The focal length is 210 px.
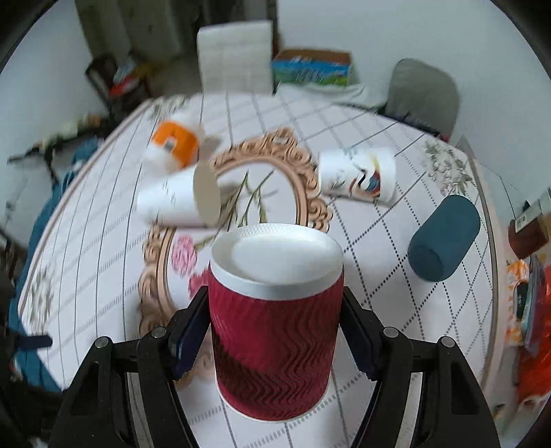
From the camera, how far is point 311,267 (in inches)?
3.50

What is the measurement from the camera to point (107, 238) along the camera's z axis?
0.757ft

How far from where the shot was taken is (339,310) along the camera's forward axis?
95mm

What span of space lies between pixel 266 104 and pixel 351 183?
0.247 meters

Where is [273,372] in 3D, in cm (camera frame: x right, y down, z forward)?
(0.0, 6.4, 8.1)

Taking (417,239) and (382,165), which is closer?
(417,239)

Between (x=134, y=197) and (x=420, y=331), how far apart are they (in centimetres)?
41.2

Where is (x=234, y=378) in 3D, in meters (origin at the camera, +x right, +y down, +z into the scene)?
(-0.020, 0.075, 0.087)

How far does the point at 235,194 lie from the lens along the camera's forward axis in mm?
256

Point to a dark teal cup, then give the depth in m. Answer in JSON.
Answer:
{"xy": [444, 237], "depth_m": 0.159}

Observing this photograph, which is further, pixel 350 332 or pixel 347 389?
pixel 347 389

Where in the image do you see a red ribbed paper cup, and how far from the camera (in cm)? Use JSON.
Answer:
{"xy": [271, 324], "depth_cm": 7.7}

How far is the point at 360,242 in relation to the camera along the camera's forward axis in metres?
0.224

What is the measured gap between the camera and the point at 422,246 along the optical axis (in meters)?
0.182

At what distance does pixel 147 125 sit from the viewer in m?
0.348

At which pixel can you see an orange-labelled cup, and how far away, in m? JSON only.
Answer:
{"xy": [173, 145], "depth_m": 0.244}

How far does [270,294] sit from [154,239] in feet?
0.696

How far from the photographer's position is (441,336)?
0.542 ft

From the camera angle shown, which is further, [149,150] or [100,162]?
[100,162]

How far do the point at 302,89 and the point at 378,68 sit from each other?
35.8 cm
